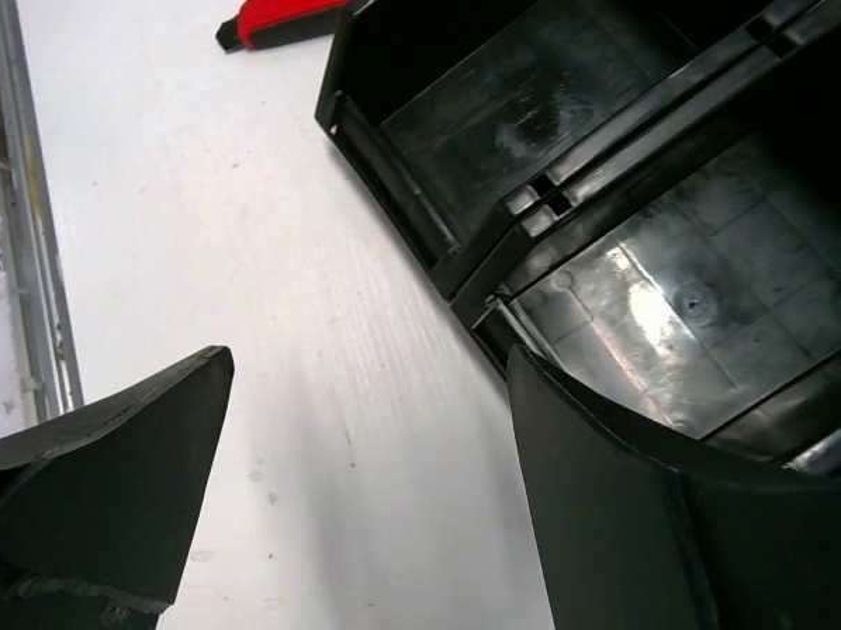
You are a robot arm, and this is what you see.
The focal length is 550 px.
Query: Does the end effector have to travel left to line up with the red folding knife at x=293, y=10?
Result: Yes.
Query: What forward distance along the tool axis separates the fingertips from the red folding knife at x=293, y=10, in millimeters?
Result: About 242mm.
